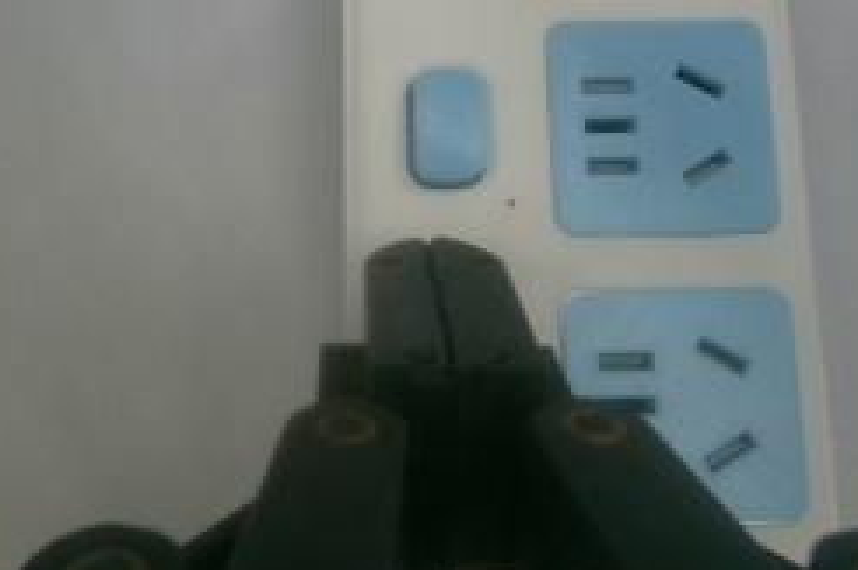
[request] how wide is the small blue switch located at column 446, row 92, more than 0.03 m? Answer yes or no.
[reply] no
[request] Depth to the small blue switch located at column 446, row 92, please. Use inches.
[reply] 4.6 in
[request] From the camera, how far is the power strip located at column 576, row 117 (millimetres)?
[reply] 118 mm
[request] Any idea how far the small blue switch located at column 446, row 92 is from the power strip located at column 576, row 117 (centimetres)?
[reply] 2.0 cm
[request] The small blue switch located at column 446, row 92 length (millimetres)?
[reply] 19 mm
